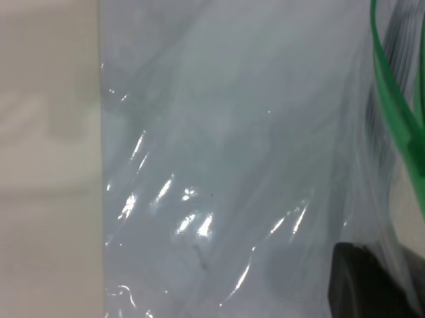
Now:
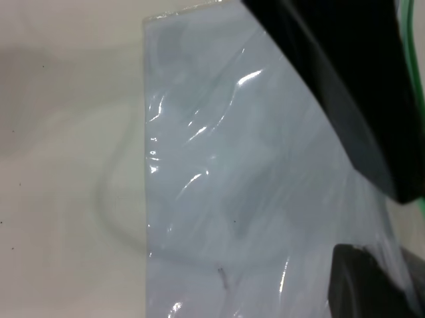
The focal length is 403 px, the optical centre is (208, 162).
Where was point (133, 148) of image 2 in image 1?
out of view
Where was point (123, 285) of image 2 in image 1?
out of view
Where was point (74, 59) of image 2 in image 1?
out of view
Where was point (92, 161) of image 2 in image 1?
out of view
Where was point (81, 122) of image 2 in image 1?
out of view
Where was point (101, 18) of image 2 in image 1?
out of view
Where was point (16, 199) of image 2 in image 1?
out of view
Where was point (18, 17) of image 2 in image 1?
out of view
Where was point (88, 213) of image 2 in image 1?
out of view
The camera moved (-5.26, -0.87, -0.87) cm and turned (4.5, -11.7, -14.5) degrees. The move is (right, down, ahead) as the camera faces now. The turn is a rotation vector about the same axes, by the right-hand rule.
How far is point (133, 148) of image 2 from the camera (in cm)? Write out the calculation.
Same point in image 1: out of view, so can't triangulate
Depth by eye ≈ 31.2 cm
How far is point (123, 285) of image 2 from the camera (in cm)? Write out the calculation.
Same point in image 1: out of view, so can't triangulate
Depth by eye ≈ 26.9 cm
